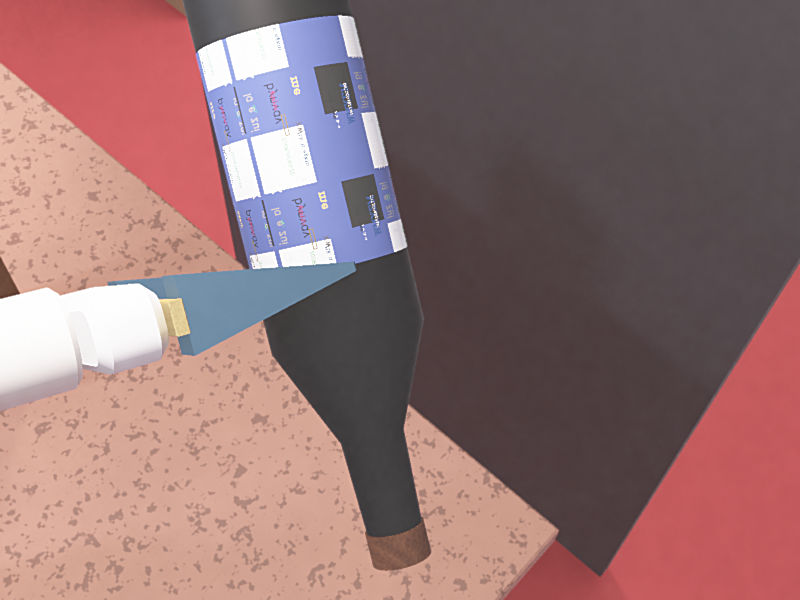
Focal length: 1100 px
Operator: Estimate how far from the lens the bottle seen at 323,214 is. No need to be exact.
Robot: About 49 centimetres.
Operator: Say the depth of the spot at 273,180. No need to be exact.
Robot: Estimated at 49 centimetres.
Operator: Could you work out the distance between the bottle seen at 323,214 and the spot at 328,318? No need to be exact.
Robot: Around 5 centimetres, point to point.
